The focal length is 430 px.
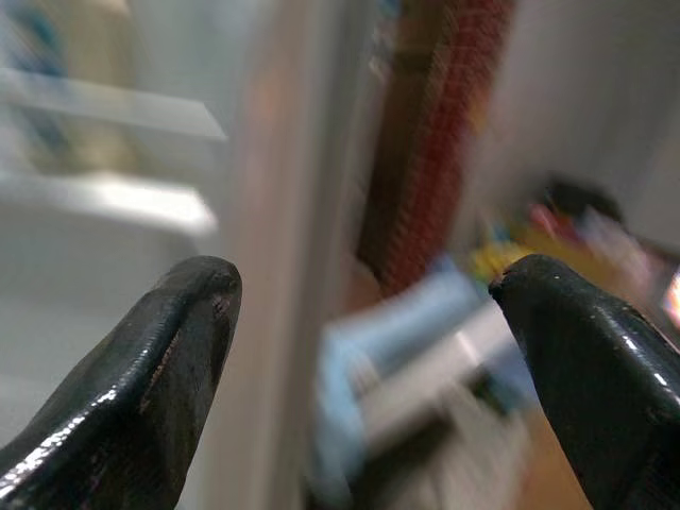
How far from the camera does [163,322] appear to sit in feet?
0.220

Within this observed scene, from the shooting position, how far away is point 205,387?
8.2 centimetres

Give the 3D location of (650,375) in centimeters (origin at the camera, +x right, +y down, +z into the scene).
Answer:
(4.4, 1.8, 6.0)

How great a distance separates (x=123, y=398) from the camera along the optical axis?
0.187 ft

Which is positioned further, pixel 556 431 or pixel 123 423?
pixel 556 431

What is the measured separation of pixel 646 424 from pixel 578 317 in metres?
0.019

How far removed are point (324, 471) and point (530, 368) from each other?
31.2 centimetres

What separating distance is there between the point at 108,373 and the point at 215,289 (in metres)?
0.028

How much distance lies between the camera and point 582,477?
7.3 cm

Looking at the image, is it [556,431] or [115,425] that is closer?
[115,425]

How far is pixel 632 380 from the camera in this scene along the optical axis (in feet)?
0.205

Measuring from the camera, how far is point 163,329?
6.6 cm

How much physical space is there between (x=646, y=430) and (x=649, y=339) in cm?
1.3

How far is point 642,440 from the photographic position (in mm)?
61

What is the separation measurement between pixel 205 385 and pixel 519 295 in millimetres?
68

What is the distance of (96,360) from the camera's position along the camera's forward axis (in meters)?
0.062

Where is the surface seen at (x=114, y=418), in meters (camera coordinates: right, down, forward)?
(-0.029, 0.022, 0.056)

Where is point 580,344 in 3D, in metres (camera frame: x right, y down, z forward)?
(0.041, 0.016, 0.073)

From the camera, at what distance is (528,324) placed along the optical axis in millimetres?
90

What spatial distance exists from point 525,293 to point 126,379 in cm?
7.6
